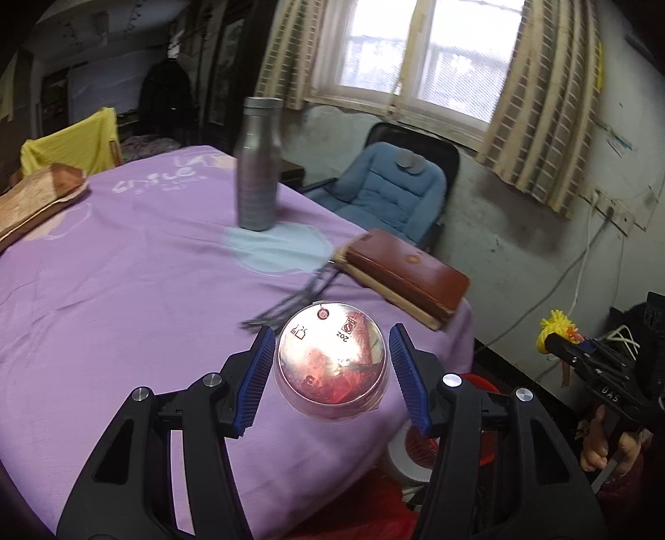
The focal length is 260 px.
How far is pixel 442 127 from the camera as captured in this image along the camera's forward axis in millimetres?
852

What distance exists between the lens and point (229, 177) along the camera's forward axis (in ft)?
1.758

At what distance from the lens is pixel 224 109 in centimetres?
149.2

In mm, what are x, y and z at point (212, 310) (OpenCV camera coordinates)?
(-131, 47, 254)

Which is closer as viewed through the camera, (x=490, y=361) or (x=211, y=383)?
(x=211, y=383)

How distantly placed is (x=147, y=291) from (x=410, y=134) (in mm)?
1056

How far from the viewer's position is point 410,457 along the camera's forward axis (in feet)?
1.460

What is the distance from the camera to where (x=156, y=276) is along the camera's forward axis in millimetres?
273

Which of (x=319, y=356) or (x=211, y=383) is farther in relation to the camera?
(x=319, y=356)

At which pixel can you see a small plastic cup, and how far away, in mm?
[331,359], 107 mm

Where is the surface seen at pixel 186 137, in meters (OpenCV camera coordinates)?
(-1.381, -1.225, 1.897)

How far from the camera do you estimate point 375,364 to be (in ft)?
0.342

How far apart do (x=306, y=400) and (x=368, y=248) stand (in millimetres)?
239

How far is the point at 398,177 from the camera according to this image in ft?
3.164

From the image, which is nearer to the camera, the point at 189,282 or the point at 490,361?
the point at 189,282

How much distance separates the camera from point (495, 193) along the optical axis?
2.658 feet

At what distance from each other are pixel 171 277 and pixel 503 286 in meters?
1.108

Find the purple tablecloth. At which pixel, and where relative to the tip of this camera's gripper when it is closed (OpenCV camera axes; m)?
(125, 270), offset (-0.284, -0.030, 0.136)
